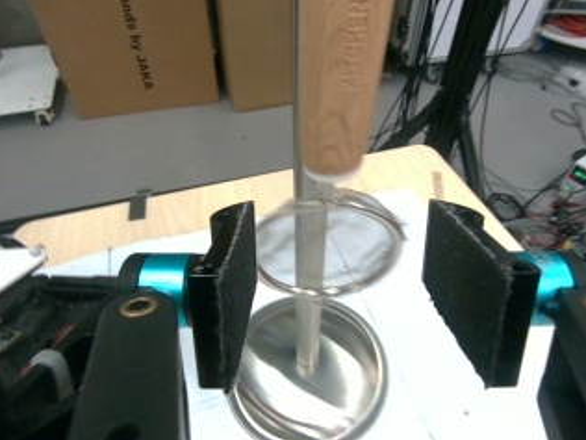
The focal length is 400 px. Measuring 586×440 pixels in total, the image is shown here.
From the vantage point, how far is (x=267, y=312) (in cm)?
40.0

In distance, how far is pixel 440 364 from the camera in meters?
0.371

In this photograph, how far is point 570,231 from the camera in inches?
52.10

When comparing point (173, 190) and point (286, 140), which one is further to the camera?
point (286, 140)

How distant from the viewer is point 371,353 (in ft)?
1.218

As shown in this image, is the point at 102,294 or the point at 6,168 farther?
the point at 6,168

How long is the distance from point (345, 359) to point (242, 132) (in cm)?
150.9

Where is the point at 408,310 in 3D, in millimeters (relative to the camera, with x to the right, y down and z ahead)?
(119, 93, 411)

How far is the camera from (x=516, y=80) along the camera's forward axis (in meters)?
2.087

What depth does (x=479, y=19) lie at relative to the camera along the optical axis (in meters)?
1.067

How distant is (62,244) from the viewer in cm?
48.9

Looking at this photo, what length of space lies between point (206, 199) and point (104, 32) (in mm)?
1394

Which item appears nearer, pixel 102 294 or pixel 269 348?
pixel 102 294

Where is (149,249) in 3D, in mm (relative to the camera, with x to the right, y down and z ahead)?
(-165, 34, 467)

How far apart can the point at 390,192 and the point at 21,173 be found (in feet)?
5.159

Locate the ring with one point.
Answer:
(329, 251)

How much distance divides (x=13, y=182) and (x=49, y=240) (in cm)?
129.8

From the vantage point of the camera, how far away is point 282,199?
0.545 metres
